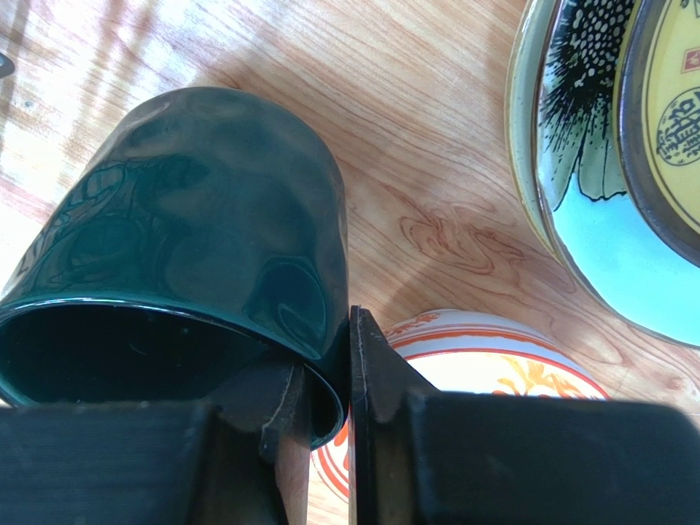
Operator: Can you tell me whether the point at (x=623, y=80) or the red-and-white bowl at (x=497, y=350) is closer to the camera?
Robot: point at (x=623, y=80)
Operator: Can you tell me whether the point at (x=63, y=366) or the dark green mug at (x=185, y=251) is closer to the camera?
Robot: dark green mug at (x=185, y=251)
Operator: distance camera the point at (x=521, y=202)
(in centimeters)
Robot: 16.9
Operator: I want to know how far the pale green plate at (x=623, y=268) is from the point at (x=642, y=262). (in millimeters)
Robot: 7
